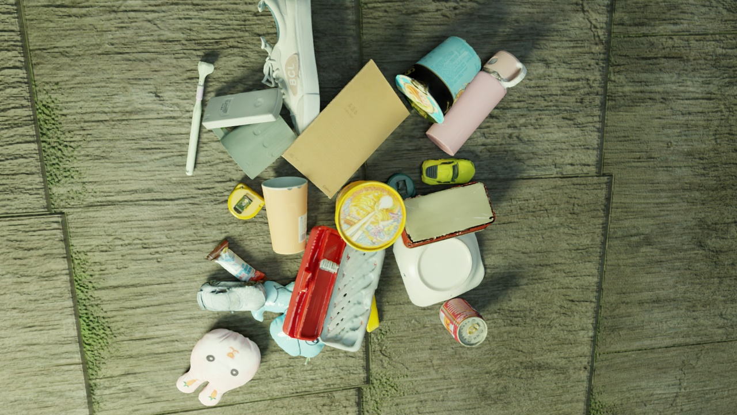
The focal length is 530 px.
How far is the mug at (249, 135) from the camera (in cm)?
87.9
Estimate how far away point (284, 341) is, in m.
0.95
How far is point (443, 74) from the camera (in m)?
0.85
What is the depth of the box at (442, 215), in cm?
95.4
